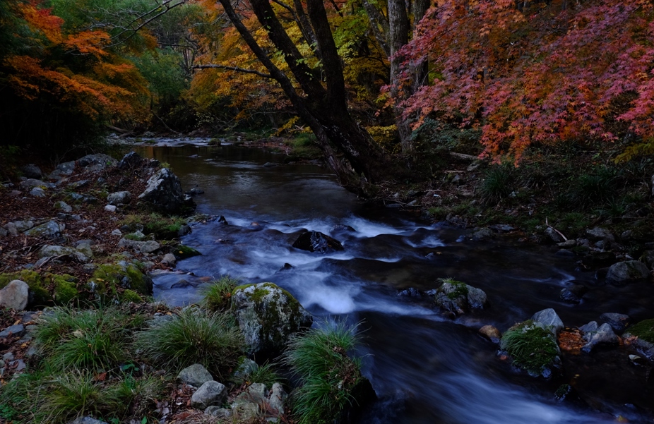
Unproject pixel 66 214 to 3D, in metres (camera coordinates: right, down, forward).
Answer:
(-5.31, 0.04, 8.28)

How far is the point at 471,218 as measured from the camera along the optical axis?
9684mm

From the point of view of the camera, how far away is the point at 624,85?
5.58 meters

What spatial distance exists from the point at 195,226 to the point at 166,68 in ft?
89.7

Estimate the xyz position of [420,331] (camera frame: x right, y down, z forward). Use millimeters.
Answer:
(1262, 1623, 5653)

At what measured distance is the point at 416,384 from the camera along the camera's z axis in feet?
15.4

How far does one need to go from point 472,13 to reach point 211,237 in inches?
281

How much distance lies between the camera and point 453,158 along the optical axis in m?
12.4

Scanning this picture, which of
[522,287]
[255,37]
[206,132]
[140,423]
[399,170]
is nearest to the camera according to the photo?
[140,423]

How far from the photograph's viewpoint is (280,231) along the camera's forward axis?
9745 mm

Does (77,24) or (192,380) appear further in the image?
(77,24)

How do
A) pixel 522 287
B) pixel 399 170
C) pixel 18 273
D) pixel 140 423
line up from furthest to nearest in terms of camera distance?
pixel 399 170 → pixel 522 287 → pixel 18 273 → pixel 140 423

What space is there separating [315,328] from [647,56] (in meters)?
5.52

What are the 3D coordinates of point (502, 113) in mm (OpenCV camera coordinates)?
(3128, -1756, 7413)

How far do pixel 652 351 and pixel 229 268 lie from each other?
605cm

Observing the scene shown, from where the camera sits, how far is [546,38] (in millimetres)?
7374

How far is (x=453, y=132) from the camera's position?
40.5 feet

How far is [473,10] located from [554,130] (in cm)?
281

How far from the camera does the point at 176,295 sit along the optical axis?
19.3 ft

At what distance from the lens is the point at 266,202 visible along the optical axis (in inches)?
493

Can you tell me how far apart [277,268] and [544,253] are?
16.5ft

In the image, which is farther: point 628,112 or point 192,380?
point 628,112

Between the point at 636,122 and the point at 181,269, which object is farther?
the point at 181,269
